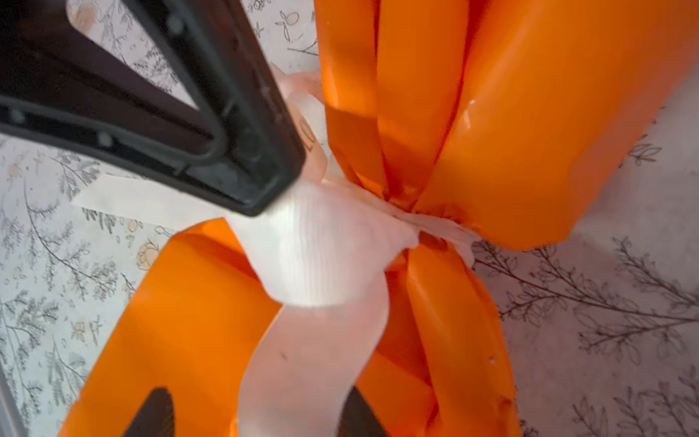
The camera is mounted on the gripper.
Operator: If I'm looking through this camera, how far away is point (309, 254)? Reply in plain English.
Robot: The estimated depth of point (309, 254) from the camera is 8.4 cm.
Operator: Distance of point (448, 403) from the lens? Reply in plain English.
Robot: The distance between the lens and point (448, 403) is 13.9 cm.
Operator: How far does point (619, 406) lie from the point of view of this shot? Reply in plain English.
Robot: The scene depth at point (619, 406) is 17.2 cm.
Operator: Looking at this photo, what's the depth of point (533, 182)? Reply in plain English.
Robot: Looking through the camera, point (533, 182) is about 13.6 cm away.
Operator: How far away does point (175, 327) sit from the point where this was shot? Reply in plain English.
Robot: From the viewpoint of this photo, point (175, 327) is 12.2 cm away.
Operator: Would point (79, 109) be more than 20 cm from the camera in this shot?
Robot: No
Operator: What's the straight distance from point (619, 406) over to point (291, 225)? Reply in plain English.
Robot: The segment joining point (619, 406) and point (291, 225) has a length of 14.0 cm.
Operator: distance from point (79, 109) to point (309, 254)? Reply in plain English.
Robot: Going straight from point (79, 109) to point (309, 254) covers 4.8 cm.
